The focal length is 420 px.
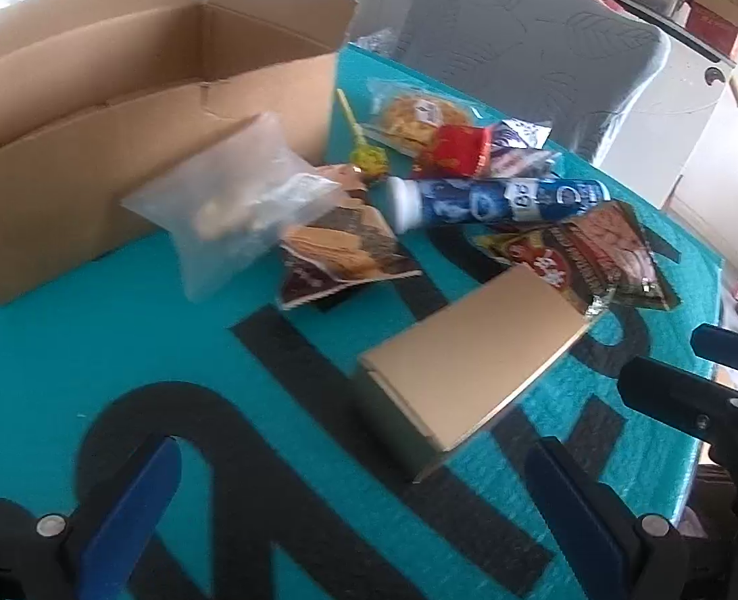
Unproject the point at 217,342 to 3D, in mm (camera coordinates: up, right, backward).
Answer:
(-19, -68, -178)

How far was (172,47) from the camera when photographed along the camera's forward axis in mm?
325

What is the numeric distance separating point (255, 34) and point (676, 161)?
5.239 ft

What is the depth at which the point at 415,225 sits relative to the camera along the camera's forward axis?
9.01 inches

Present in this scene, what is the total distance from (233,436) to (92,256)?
0.134m

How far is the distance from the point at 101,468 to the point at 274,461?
7.2 cm

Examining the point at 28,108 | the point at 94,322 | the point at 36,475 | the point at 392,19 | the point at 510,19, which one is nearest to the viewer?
the point at 36,475

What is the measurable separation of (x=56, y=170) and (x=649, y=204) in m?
0.458

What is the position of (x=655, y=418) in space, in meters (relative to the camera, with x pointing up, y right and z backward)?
(-0.039, 0.098, -0.113)

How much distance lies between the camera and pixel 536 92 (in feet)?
1.718

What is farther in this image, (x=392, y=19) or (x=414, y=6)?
(x=392, y=19)

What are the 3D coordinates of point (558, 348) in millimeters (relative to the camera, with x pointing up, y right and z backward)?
(-19, 78, -158)

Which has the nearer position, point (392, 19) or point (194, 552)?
point (194, 552)

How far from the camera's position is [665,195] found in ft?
4.271

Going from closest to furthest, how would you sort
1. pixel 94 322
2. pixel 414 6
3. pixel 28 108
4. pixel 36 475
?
pixel 36 475 → pixel 94 322 → pixel 28 108 → pixel 414 6

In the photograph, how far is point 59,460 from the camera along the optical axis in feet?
0.413

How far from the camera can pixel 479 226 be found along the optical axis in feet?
0.859

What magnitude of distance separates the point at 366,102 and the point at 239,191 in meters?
0.232

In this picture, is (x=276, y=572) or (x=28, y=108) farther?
(x=28, y=108)

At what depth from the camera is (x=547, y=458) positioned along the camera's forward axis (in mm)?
94

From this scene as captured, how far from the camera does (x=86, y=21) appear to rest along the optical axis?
25.3 centimetres

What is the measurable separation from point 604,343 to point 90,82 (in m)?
0.471

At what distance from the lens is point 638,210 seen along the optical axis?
0.317 meters
